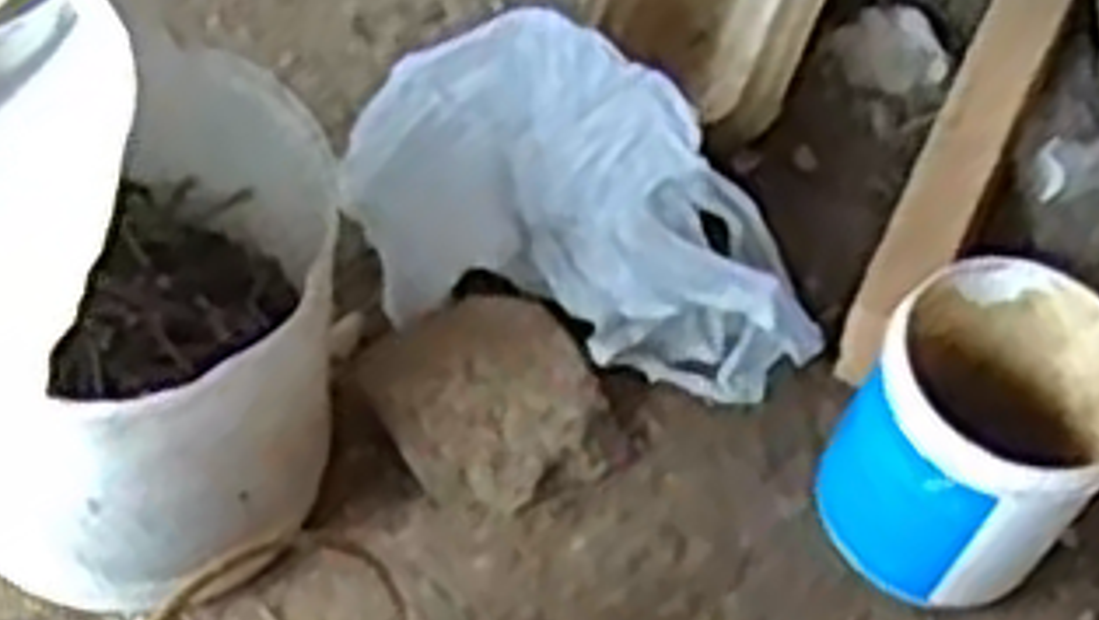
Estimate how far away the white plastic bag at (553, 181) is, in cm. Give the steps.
Edges: (343, 210), (760, 210)
Real size ≈ 16.5 cm
Size in pixels = 760 - 343 = 417 px
Focal length ≈ 2040 px
Distance from the camera = focal length · real size / size in pixels = 2040 · 16.5 / 417 = 80.7 cm
